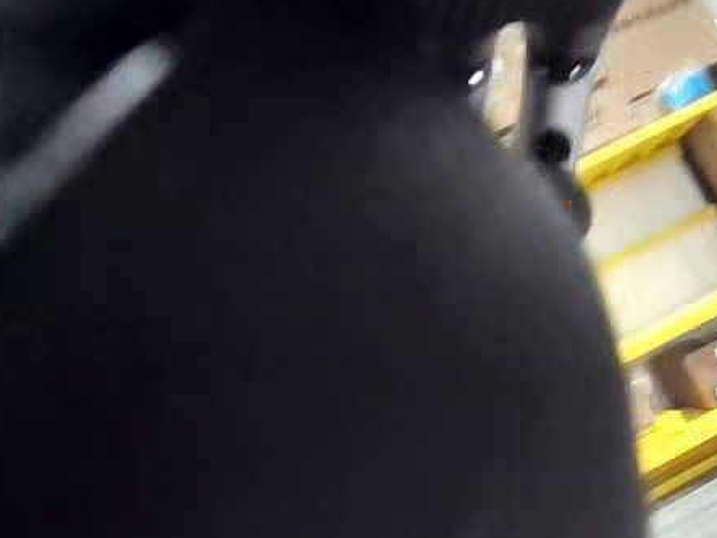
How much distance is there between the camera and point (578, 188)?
0.345 ft

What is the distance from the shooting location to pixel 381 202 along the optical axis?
0.052 m

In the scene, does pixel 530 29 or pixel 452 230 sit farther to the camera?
pixel 530 29

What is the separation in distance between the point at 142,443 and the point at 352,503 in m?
0.018

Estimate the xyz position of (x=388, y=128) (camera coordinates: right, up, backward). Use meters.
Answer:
(0.003, 0.015, -0.054)

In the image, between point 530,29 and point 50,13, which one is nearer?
point 50,13

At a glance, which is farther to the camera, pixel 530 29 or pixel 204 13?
pixel 530 29

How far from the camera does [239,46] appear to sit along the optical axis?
55 mm

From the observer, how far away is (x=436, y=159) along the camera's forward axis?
0.056 metres

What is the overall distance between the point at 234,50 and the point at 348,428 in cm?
3.9

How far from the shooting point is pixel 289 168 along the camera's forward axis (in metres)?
0.051

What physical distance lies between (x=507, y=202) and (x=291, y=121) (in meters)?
0.025

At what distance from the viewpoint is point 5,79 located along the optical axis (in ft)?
0.195

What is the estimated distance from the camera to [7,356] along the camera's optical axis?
0.043m

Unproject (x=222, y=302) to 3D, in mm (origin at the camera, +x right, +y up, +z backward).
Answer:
(-12, -3, -47)

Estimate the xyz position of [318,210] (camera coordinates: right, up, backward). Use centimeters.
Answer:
(-0.4, 0.6, -5.1)

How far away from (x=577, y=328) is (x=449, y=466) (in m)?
0.024

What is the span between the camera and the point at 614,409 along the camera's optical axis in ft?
0.188

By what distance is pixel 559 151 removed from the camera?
10.6cm

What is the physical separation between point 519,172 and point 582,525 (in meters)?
0.040
